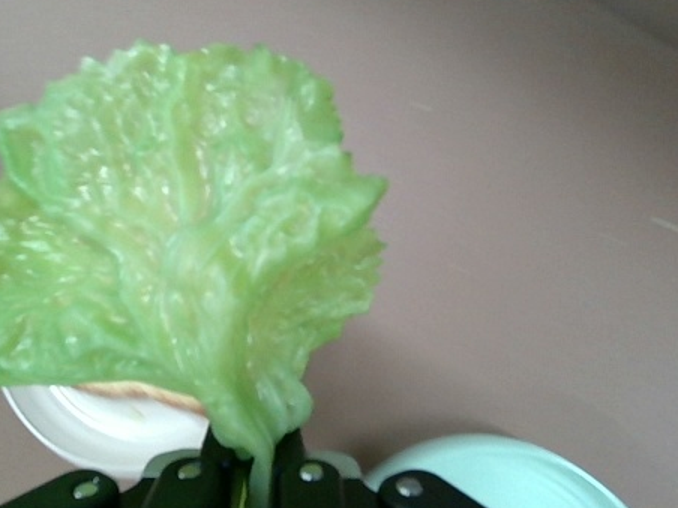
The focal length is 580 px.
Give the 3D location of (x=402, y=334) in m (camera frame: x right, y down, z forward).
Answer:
(0.041, 0.052, 0.383)

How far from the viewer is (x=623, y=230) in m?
0.388

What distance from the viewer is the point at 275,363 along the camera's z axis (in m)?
0.132

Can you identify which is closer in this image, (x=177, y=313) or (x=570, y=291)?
(x=177, y=313)

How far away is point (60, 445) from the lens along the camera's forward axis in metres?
0.361

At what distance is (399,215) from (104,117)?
294 millimetres

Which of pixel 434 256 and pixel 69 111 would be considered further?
pixel 434 256

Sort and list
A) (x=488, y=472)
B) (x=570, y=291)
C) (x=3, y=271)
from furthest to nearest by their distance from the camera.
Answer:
(x=570, y=291), (x=488, y=472), (x=3, y=271)

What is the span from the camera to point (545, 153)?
394mm

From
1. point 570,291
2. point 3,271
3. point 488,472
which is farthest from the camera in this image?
point 570,291

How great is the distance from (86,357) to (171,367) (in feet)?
0.057

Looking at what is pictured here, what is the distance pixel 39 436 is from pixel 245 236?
1.040 feet

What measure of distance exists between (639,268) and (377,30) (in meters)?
0.237

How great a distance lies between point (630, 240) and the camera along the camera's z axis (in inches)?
15.24

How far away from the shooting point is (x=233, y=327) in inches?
4.76

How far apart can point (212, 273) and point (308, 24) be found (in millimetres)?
335

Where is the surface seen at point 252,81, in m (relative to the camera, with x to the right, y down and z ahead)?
(-0.018, -0.035, 0.116)

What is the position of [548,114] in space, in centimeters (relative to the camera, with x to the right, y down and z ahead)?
(14.1, -9.5, 39.7)

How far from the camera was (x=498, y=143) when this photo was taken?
1.298ft

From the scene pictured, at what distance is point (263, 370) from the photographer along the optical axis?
0.131 meters

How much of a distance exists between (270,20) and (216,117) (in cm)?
32.6

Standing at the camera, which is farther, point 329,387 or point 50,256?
point 329,387

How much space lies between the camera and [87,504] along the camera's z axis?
10.6 cm
